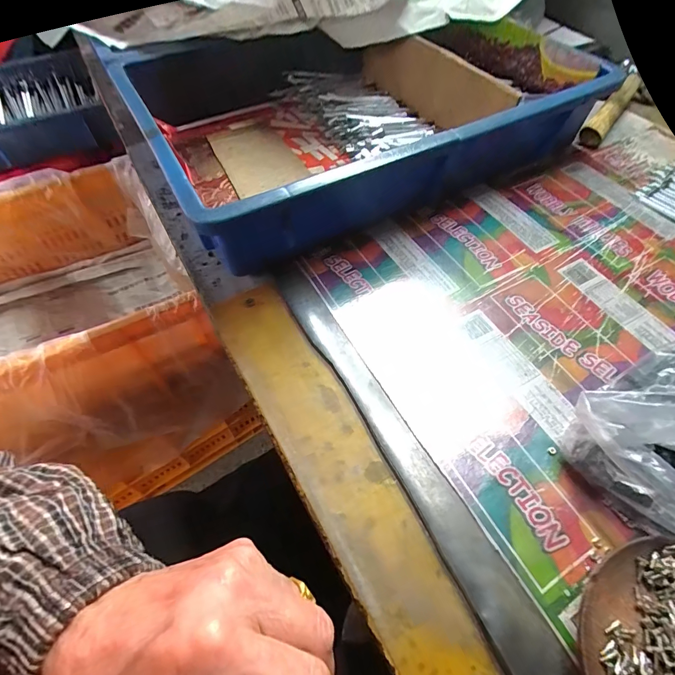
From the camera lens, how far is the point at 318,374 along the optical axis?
277 mm

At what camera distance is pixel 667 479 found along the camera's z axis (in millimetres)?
200

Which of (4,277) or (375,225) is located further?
(4,277)

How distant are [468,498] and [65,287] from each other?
2.501 ft

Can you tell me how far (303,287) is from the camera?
32.2cm

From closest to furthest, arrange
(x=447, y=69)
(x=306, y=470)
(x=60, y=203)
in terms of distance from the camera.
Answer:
(x=306, y=470)
(x=447, y=69)
(x=60, y=203)

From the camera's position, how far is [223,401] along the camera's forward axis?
1.989 feet

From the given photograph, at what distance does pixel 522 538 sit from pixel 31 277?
0.818 meters

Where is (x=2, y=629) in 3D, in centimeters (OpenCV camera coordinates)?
(-13.4, 11.7, 15.6)

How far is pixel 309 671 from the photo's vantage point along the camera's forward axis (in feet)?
0.466

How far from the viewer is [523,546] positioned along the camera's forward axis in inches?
8.43

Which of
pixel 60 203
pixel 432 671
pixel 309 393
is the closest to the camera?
pixel 432 671

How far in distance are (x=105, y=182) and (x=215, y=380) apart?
1.205ft

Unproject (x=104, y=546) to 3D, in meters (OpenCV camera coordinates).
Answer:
(-0.114, 0.103, 0.192)

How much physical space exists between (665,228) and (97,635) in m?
0.490

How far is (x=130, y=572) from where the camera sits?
0.180 meters

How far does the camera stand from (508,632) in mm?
190

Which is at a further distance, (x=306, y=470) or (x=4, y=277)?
(x=4, y=277)

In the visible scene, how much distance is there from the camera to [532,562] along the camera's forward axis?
0.209 m

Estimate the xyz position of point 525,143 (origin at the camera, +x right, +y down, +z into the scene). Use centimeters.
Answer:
(17.6, -18.1, 36.7)

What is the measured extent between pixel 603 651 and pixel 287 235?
0.307 m

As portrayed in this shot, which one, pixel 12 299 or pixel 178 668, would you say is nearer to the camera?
pixel 178 668

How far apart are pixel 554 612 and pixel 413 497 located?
85mm
